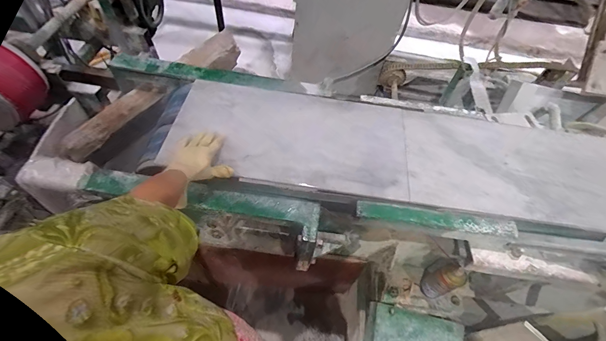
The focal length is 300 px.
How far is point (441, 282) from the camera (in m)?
0.788
